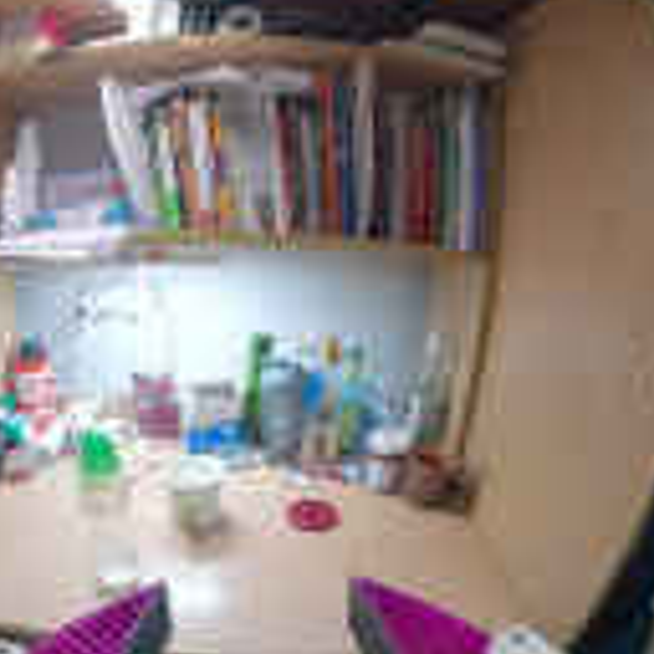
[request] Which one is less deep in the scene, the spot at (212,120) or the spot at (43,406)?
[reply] The spot at (212,120)
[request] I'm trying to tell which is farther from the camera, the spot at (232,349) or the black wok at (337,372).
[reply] I don't see a black wok.
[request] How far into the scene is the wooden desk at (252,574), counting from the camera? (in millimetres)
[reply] 568 mm
